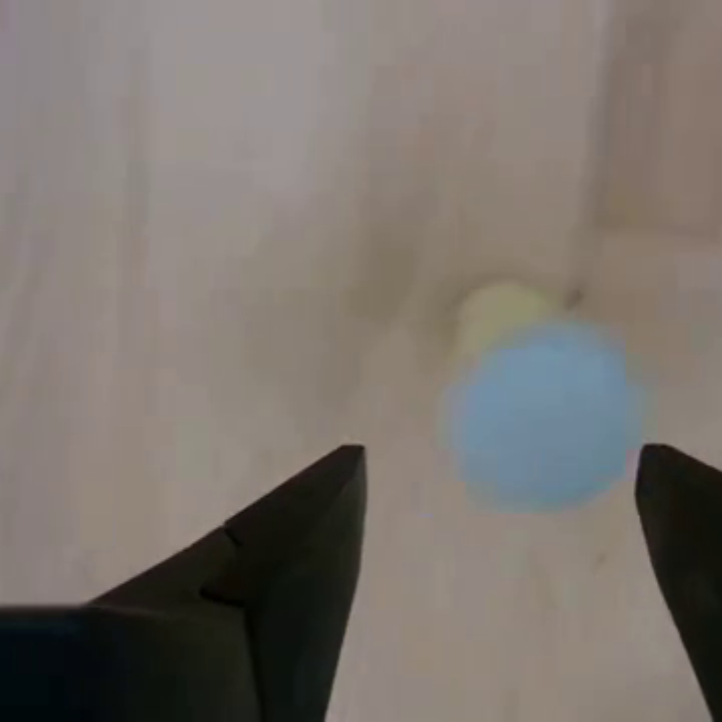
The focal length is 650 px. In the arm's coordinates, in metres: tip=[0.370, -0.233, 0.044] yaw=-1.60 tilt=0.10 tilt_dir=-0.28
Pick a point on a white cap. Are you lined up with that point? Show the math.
White cap: at (540, 416)
Going straight down, the gripper lands at: (477, 398)
Gap right in the image ≈ 0.004 m
Gap up in the image ≈ 0.017 m (measured in the arm's xy plane; from this camera angle, the point appears below the landing spot)
Image right, in the arm's axes = (cos(yaw), sin(yaw)) = (cos(-1.60), sin(-1.60)) = (-0.029, -1.000)
Image up, in the arm's axes = (-sin(yaw), cos(yaw)) = (1.000, -0.029)
Move = gap right × image right + gap up × image up = 0.004 × (-0.029, -1.000) + 0.017 × (1.000, -0.029) = (0.017, -0.004) m
New position = tip + move = (0.370, -0.233) + (0.017, -0.004) = (0.387, -0.237) m
Distance to move = √(0.017² + (-0.004)²) = 0.017 m
Lined up (within 0.02 m)? 0.017 < 0.02, so yes
